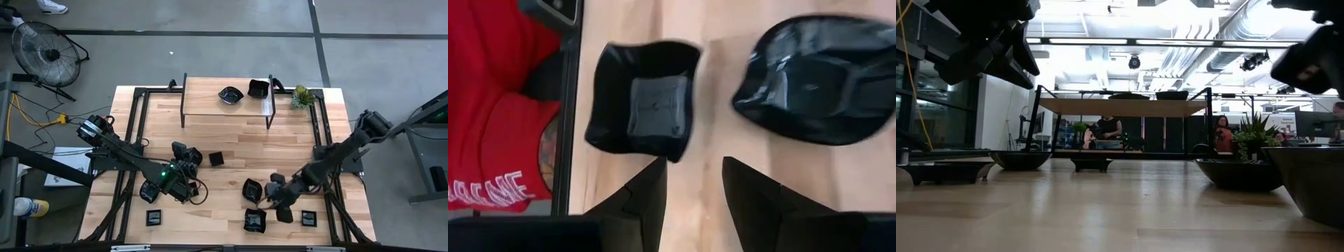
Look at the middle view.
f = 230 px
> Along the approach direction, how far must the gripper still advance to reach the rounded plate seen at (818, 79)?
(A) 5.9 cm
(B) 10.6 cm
A
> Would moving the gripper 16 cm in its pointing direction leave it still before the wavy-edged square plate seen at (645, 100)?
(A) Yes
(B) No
B
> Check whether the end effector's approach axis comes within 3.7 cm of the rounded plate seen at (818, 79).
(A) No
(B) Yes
A
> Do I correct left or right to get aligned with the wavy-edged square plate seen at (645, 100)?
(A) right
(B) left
B
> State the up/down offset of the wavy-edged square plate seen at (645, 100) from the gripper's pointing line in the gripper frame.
Up 0.7 cm.
